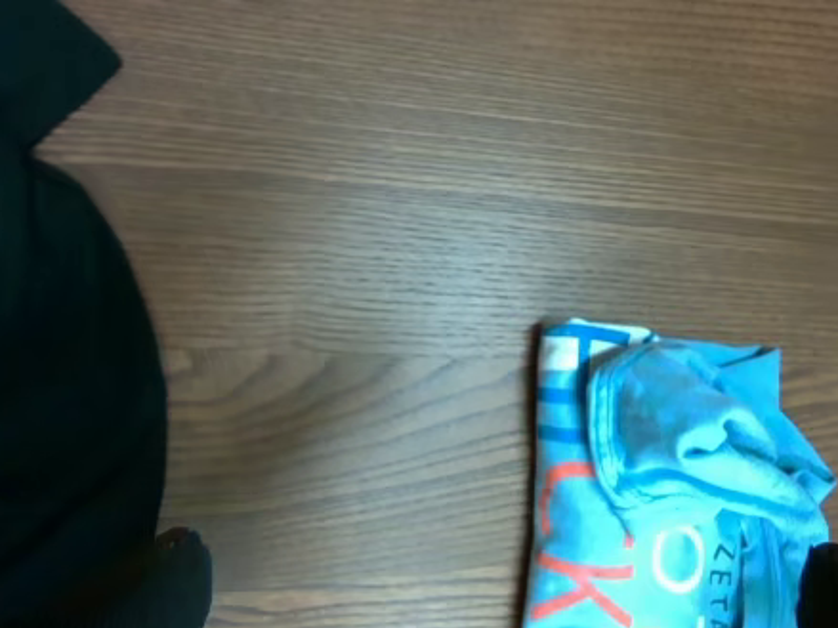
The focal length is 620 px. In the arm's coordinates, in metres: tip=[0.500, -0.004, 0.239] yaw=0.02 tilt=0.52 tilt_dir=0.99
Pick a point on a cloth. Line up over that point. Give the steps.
Cloth: at (688, 480)
Where the gripper would land: (366, 393)
Error right in the picture ≈ 0.152 m
Error up in the picture ≈ -0.041 m
Picture right, in the arm's axes = (cos(yaw), sin(yaw)) = (cos(0.02), sin(0.02)) = (1.000, 0.020)
Picture up, in the arm's axes = (-sin(yaw), cos(yaw)) = (-0.020, 1.000)
Move = error right × picture right + error up × picture up = 0.152 × (1.000, 0.020) + (-0.041) × (-0.020, 1.000) = (0.153, -0.038) m
New position = tip + move = (0.500, -0.004) + (0.153, -0.038) = (0.653, -0.042) m
Distance to move = √(0.153² + (-0.038)²) = 0.158 m
Lined up before the move (within 0.02 m)? 0.158 ≥ 0.02, so no
